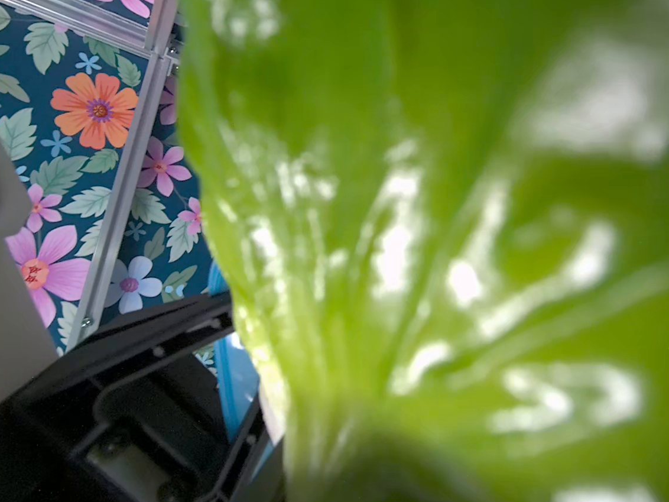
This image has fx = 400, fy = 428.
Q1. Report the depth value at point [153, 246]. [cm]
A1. 74.9

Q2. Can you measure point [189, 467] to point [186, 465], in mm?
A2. 1

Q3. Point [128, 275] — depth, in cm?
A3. 73.3

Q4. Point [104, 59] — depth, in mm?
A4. 713

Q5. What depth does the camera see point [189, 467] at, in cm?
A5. 12.6

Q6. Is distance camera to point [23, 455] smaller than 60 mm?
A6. nope

